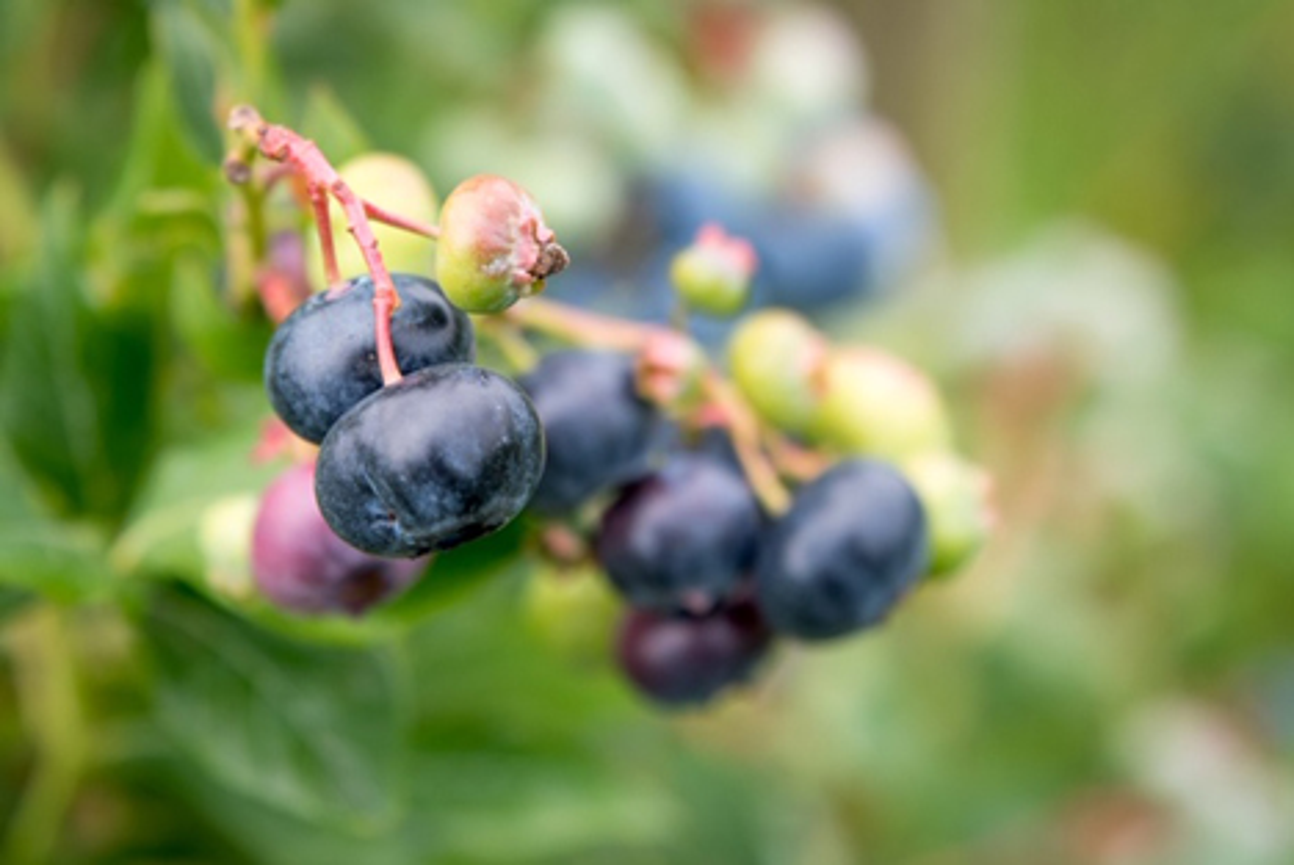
What would the berry stalk at x=352, y=208 measure tip to tip? In mm, please. Number only.
Answer:
19
i need the depth for the berry stalk at x=352, y=208
In mm, please. Number only.
Answer:
151
Hey, how wide's the blueberry at x=429, y=462? In mm, please. Number only.
Answer:
14
Next, the distance between the berry stalk at x=352, y=208 and the plant stem at x=634, y=344. In mm, please. Number only.
Answer:
40
how long the blueberry cluster at x=606, y=446 in real life
In mm, please. Number only.
Answer:
54
Which of the two, the plant stem at x=634, y=344 or the blueberry at x=429, y=462, is further from the camera?
Answer:
plant stem
From the camera, how far is the reddish purple berry at x=316, y=556? In mm, please. Number only.
Answer:
168
